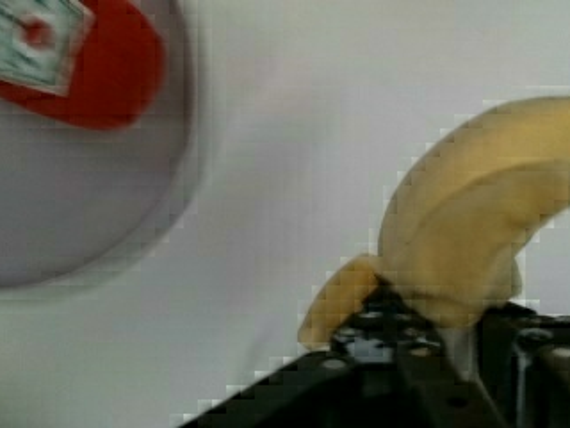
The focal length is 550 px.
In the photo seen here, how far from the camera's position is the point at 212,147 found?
34.3 cm

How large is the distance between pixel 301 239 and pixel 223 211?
0.169ft

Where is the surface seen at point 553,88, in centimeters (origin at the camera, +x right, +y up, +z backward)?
(15.6, 7.3, -31.0)

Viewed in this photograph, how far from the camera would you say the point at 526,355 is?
12.2 cm

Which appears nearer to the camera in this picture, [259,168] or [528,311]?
[528,311]

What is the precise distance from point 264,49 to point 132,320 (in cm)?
18.4

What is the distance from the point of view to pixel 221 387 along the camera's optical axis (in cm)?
33.4

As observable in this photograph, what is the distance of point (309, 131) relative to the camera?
0.332 metres

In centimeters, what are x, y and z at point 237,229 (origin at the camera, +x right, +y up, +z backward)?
(-2.9, -0.9, -33.9)

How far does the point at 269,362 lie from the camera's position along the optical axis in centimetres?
33.1

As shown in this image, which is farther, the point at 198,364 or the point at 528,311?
the point at 198,364

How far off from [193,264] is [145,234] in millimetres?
36

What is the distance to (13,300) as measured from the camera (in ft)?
1.167

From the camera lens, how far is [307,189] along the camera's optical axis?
0.333m

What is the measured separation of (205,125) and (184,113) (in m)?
0.016

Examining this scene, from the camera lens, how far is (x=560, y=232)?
309 mm

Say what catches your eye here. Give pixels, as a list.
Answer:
- banana [476,222]
